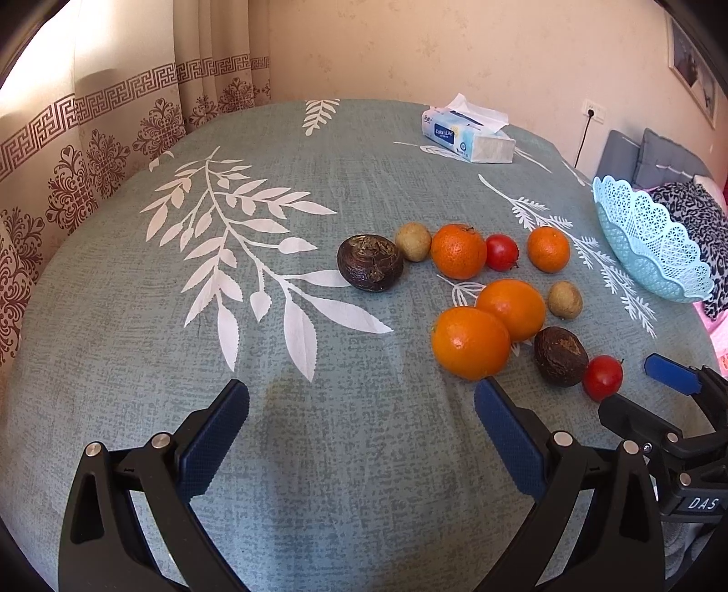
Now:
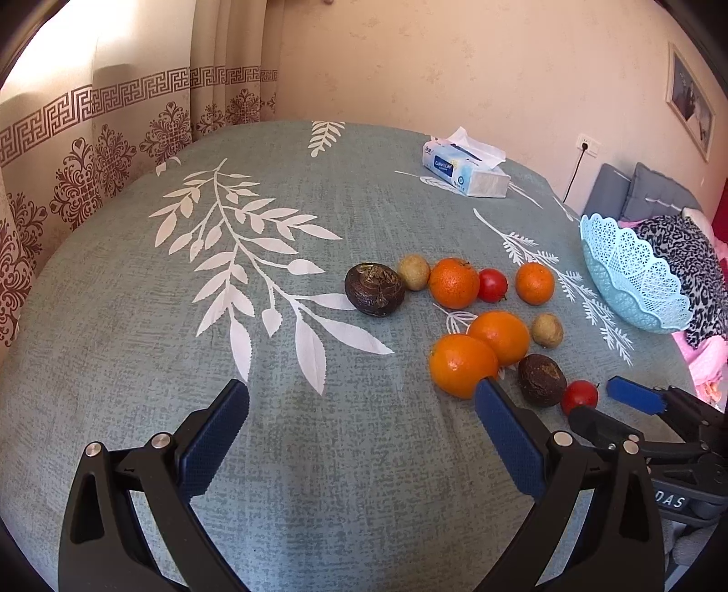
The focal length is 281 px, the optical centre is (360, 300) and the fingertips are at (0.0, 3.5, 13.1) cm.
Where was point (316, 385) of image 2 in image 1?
[306, 371]
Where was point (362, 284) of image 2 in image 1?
[354, 257]
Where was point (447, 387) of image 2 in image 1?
[453, 368]
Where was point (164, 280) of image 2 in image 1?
[154, 273]
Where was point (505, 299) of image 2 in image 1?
[516, 267]
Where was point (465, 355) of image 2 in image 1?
[472, 331]
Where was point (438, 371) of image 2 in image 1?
[441, 349]
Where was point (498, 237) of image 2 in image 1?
[506, 202]
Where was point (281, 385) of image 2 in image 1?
[269, 373]
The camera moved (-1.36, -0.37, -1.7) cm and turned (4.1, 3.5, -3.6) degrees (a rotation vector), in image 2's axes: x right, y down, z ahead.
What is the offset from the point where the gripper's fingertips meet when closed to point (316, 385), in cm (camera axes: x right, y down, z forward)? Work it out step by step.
In image 1: (306, 371)
Lens distortion: small
Without the rotation = (306, 371) rotated by (-4.1, -3.5, 3.6) degrees = (281, 390)
Shift in x = 281 - 316 = -35 px
Pixels from centre = 281 - 360 = -79 px
Depth = (focal length · move right - pixels from centre · move ahead) / shift = (281 · (-1.36) - (-79) · (-1.7)) / (-35) = (-382.16 - 134.3) / (-35) = -516.46 / (-35) = 14.8 cm
Right of the camera ≈ -2.4 cm
Down from the camera ≈ 4.6 cm
Offset = (right, down, depth) - fingertips = (-2.4, 4.6, 14.8) - (0.0, 3.5, 13.1) = (-2.4, 1.1, 1.7) cm
Between the fingers? maybe
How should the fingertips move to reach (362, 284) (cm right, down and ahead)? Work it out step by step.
In image 1: (354, 257)
Lens distortion: small
Without the rotation = (354, 257) rotated by (-4.1, -3.5, 3.6) degrees = (339, 276)
Shift in x = 339 - 362 = -23 px
Pixels from centre = 339 - 360 = -21 px
Depth = (focal length · move right - pixels from centre · move ahead) / shift = (281 · (-1.36) - (-21) · (-1.7)) / (-23) = (-382.16 - 35.7) / (-23) = -417.86 / (-23) = 18.2 cm
Right of the camera = (x - centre x) · depth / focal length = (362 - 360) · 18.2 / 281 = 0.1 cm
Down from the camera = (y - centre y) · depth / focal length = (284 - 300) · 18.2 / 281 = -1.0 cm
Offset = (right, down, depth) - fingertips = (0.1, -1.0, 18.2) - (0.0, 3.5, 13.1) = (0.1, -4.5, 5.1) cm
Between the fingers? no
